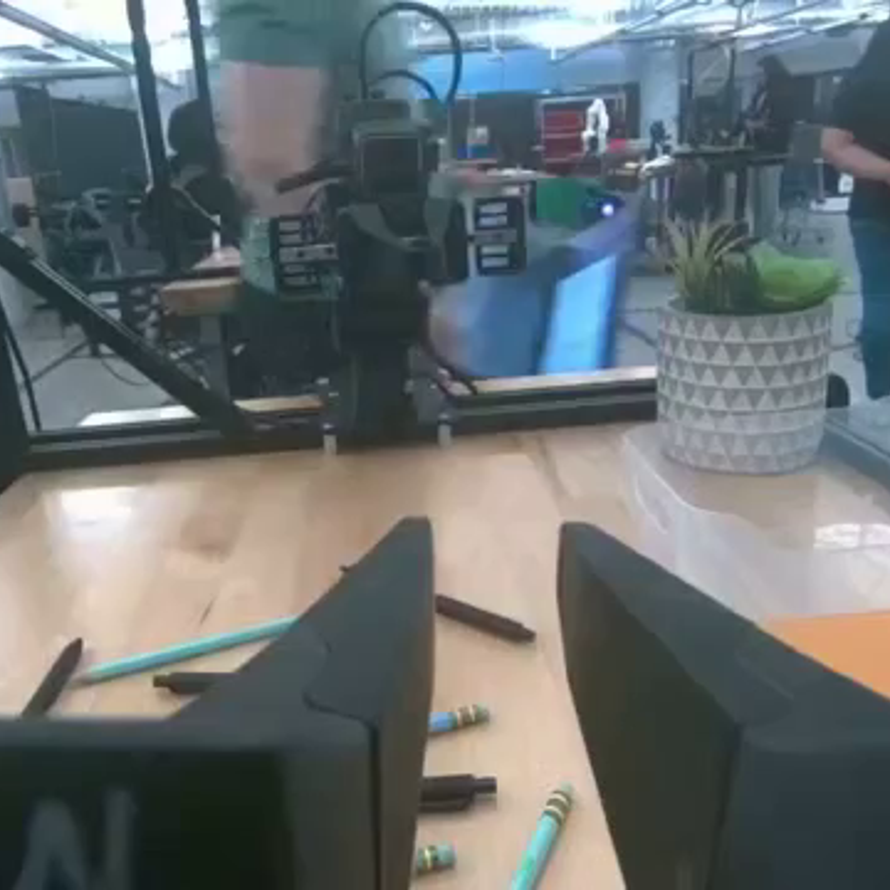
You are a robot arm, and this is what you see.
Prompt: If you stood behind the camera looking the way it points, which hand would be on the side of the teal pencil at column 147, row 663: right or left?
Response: Left

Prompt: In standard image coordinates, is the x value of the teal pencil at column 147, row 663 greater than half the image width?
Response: No

